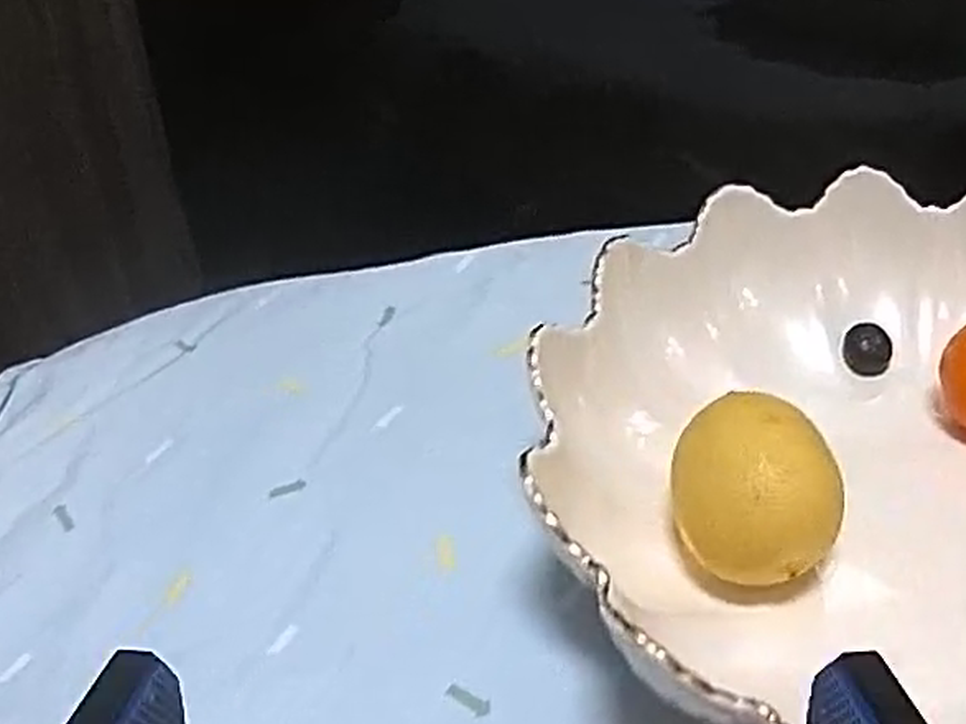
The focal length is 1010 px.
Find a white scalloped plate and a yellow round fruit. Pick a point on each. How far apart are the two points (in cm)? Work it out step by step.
White scalloped plate: at (950, 570), depth ≈ 31.3 cm
Yellow round fruit: at (757, 496), depth ≈ 30.0 cm
Offset in the image plane ≈ 7.9 cm
Depth offset = 31.3 - 30.0 = 1.3 cm
Total distance = sqrt(offset in the image plane^2 + depth offset^2) = sqrt(7.9^2 + 1.3^2) = 8.0 cm
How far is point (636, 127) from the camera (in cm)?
59.6
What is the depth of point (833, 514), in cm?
30.5
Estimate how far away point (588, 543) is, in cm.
29.2
